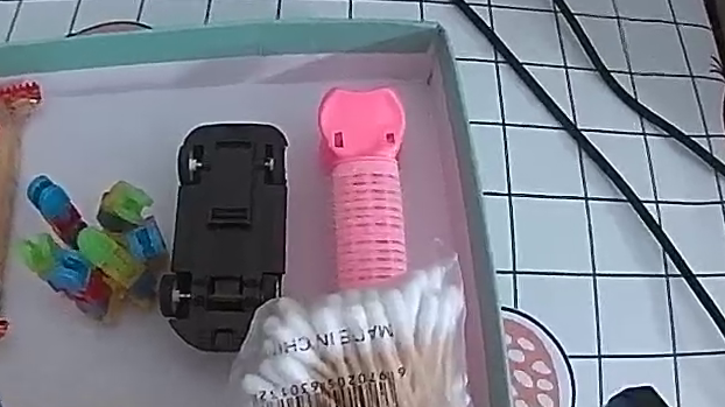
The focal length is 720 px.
[request] Suppose the black toy car gets carried past the pink hair roller to its far side. Would it go left or right across the image?
[reply] right
[request] Suppose I rotate this shot 90° clockwise to make it portrait. Will the black toy car sit lower or higher in the frame than the pink hair roller?
[reply] higher
